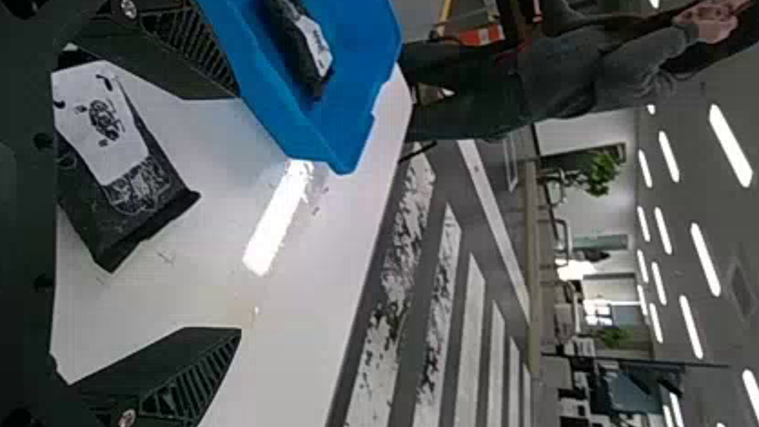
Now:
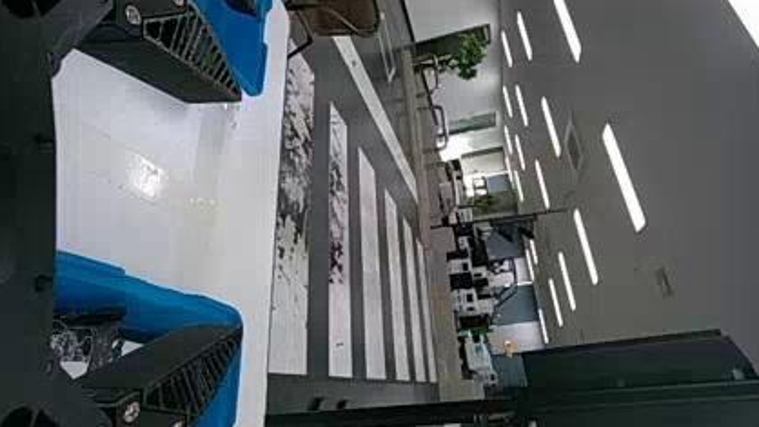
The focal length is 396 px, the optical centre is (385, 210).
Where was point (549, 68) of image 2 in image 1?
[703, 191]
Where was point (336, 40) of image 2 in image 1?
[461, 145]
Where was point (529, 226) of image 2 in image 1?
[673, 378]
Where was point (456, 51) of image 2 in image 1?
[586, 167]
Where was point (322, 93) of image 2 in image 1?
[440, 194]
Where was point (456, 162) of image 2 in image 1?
[577, 283]
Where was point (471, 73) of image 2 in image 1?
[601, 190]
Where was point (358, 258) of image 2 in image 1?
[454, 378]
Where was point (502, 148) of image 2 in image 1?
[634, 274]
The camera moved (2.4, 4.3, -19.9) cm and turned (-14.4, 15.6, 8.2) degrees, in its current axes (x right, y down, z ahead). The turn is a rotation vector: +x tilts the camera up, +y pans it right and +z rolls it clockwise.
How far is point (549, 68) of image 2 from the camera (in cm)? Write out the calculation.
In image 1: (703, 191)
Lens distortion: small
Corrected for the turn = (703, 191) rotated by (14.4, -15.6, -8.2) degrees = (554, 65)
Disparity in x = 554 - 549 = 5 px, too small to triangulate
Estimated depth ≈ 679.9 cm
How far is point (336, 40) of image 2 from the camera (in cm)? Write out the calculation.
In image 1: (461, 145)
Lens distortion: small
Corrected for the turn = (461, 145) rotated by (14.4, -15.6, -8.2) degrees = (335, 34)
Disparity in y = 34 - 40 = -6 px, too small to triangulate
Estimated depth ≈ 411.3 cm
